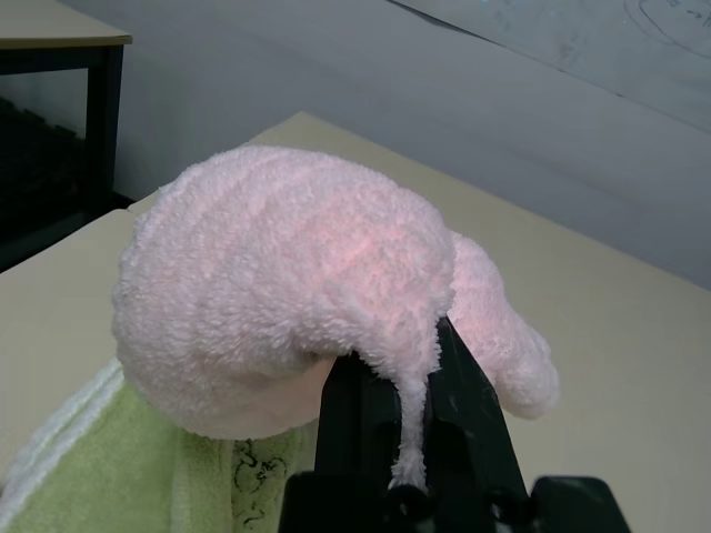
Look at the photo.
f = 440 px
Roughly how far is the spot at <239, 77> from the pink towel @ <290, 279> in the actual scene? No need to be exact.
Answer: About 54 inches
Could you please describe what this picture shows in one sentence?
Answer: A black gripper is holding a fluffy pale pink cloth above a light beige table, with a green cloth with a white edge lying at the lower left.
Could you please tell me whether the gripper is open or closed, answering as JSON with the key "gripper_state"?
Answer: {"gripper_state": "closed"}
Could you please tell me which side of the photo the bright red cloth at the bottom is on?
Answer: The left side, but it's green, not red.
